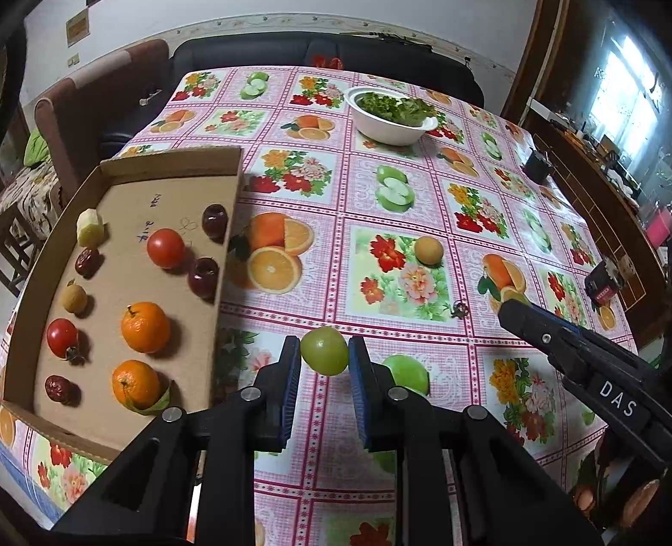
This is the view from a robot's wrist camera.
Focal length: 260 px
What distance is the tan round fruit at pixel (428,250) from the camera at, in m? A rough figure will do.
Maybe 0.23 m.
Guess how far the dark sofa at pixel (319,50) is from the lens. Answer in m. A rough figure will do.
I'd say 1.00 m.
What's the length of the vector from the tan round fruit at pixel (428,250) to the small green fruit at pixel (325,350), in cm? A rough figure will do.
Estimated: 15 cm.
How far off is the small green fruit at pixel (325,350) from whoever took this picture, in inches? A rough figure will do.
The depth is 4 in.
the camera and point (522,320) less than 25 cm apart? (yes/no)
Yes.
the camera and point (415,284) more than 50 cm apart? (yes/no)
No.
